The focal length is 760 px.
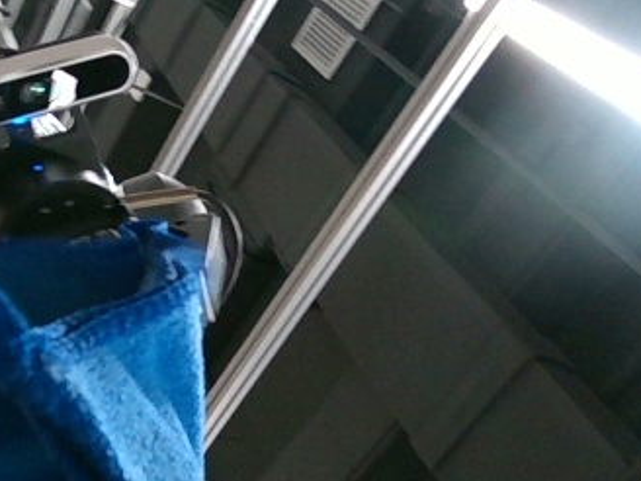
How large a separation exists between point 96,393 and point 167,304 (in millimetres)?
36

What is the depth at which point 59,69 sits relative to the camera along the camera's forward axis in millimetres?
308

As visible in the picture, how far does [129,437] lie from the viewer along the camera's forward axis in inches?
5.73

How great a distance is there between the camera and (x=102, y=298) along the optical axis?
0.663 feet

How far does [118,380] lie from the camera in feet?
0.494

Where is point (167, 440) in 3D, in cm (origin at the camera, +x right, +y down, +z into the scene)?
(-3.3, 4.3, 15.8)

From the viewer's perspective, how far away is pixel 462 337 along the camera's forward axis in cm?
277.8

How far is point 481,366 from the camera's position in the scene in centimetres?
267.7

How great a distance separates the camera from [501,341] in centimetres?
264.5

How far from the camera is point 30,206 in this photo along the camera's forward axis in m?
0.302

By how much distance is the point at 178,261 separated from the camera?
19.8 centimetres

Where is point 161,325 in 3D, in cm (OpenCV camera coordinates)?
(-3.6, 1.9, 16.9)

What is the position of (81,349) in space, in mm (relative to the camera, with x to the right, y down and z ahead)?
(-47, 21, 143)
